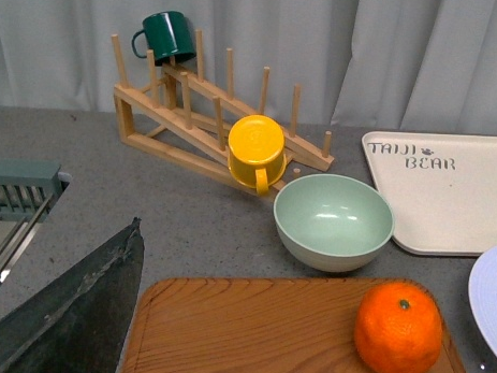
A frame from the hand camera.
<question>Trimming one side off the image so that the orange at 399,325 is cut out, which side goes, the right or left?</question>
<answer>right</answer>
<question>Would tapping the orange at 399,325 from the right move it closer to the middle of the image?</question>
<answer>yes</answer>
